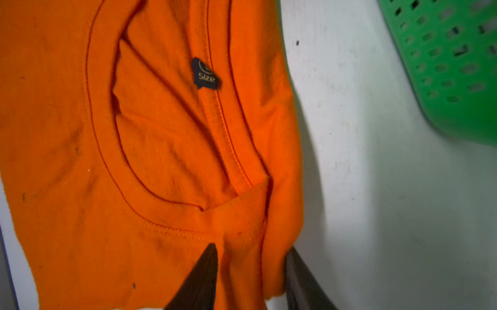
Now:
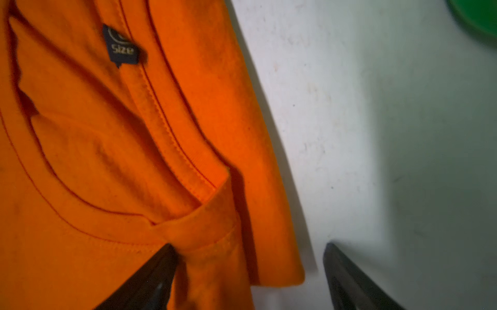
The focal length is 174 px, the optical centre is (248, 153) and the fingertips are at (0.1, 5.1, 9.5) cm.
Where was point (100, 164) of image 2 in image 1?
[172, 160]
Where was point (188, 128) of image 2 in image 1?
[244, 141]
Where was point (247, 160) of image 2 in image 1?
[282, 172]
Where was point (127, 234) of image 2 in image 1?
[177, 220]
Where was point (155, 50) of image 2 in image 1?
[229, 80]
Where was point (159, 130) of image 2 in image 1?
[222, 139]
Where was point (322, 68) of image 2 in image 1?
[354, 109]
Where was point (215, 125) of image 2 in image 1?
[265, 142]
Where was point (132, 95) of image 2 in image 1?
[205, 111]
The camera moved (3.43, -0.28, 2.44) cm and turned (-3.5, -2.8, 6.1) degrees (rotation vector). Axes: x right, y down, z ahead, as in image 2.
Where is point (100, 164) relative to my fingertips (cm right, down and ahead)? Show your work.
Match in image 1: (172, 160)
Lens distortion: small
Without the rotation = (172, 160) rotated by (3.5, 2.8, -6.1) degrees = (183, 157)
Shift in x = 183 − 100 = 83 px
Pixels from centre = 183 − 248 = -65 px
Depth = (focal length × move right − pixels from centre × move ahead) ÷ shift = (174 × 3.43 − (-65) × 2.44) ÷ 83 = (596.82 − (-158.6)) ÷ 83 = 755.42 ÷ 83 = 9.1 cm
Right of the camera = (x − centre x) × depth ÷ focal length = (100 − 248) × 9.1 ÷ 174 = -7.7 cm
Down from the camera = (y − centre y) × depth ÷ focal length = (164 − 153) × 9.1 ÷ 174 = 0.6 cm
From the fingertips = (right, down, depth) − fingertips = (-7.7, 0.6, 9.1) − (0.1, 5.1, 9.5) = (-7.8, -4.5, -0.4) cm
Would the fingertips close on that exact spot? no
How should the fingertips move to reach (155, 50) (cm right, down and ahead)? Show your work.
Match in image 1: (229, 80)
Lens distortion: small
Without the rotation = (229, 80) rotated by (3.5, 2.8, -6.1) degrees = (229, 70)
Shift in x = 229 − 155 = 74 px
Pixels from centre = 229 − 248 = -19 px
Depth = (focal length × move right − pixels from centre × move ahead) ÷ shift = (174 × 3.43 − (-19) × 2.44) ÷ 74 = (596.82 − (-46.36)) ÷ 74 = 643.18 ÷ 74 = 8.7 cm
Right of the camera ≈ -4.6 cm
Down from the camera ≈ -4.8 cm
From the fingertips = (right, down, depth) − fingertips = (-4.6, -4.8, 8.7) − (0.1, 5.1, 9.5) = (-4.7, -9.9, -0.8) cm
Would the fingertips close on that exact spot? no
